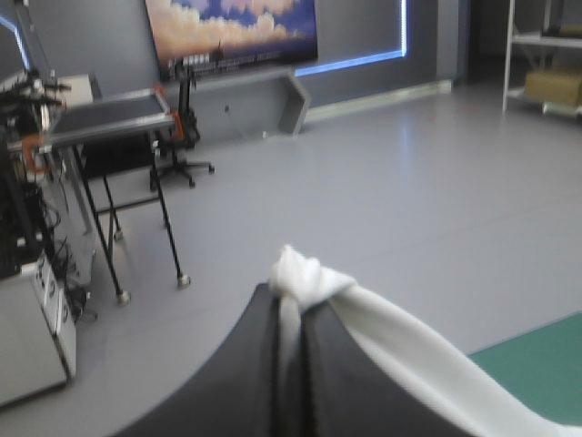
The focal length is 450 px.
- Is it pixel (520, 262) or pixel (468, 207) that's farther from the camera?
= pixel (468, 207)
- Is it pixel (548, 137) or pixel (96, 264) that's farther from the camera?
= pixel (548, 137)
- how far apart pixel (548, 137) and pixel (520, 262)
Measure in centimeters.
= 177
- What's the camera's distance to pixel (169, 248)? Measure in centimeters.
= 246
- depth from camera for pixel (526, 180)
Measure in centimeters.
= 268
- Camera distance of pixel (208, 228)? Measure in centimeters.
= 263
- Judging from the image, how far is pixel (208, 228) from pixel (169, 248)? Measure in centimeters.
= 27
